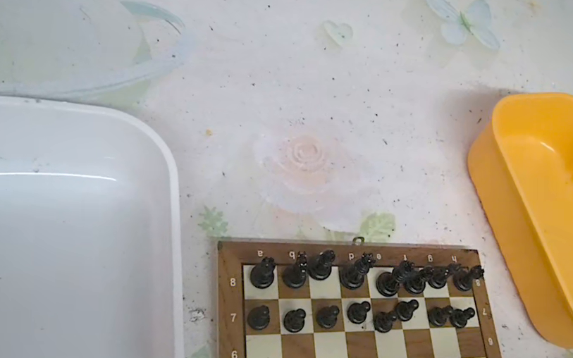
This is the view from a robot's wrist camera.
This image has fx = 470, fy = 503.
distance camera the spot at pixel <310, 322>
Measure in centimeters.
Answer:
35.6 cm
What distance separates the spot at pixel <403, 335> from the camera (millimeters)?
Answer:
368 mm
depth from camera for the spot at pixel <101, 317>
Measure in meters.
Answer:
0.338 m
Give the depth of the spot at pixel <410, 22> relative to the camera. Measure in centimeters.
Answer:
58.0 cm
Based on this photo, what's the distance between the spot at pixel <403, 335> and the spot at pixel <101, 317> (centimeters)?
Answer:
22.3 cm
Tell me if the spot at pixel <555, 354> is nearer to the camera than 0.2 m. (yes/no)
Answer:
No
